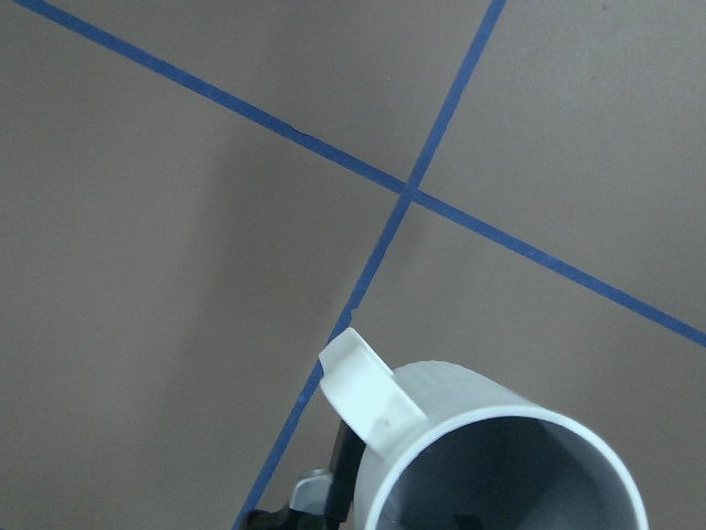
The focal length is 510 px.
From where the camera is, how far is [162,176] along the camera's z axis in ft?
1.26

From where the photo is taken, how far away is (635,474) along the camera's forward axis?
43.3cm

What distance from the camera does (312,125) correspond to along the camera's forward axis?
0.39 m

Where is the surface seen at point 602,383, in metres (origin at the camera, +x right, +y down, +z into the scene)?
(0.204, 0.095, 0.421)

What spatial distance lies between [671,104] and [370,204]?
244 millimetres

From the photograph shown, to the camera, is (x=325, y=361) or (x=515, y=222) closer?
(x=325, y=361)

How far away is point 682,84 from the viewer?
0.39 metres

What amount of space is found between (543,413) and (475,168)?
27.2 cm

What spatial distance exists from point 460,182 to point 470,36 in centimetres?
10.7

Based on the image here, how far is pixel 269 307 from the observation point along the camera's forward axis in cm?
40.2

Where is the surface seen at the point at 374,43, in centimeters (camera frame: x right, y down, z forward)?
(1.5, -16.6, 37.9)

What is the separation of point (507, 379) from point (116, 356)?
1.025ft

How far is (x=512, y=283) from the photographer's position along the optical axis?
1.334 ft

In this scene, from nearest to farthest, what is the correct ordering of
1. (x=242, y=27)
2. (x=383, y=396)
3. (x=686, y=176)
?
(x=383, y=396) → (x=242, y=27) → (x=686, y=176)

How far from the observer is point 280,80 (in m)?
0.38

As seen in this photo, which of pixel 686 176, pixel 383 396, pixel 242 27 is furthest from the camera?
pixel 686 176

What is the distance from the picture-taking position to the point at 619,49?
38.6 cm

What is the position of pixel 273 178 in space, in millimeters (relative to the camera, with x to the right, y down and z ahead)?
(-61, -68, 389)

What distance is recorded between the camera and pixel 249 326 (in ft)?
1.32

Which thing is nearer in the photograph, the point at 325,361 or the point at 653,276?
the point at 325,361

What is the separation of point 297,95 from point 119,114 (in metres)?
0.13

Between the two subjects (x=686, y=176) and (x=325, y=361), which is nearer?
(x=325, y=361)

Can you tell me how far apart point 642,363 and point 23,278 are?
0.49m
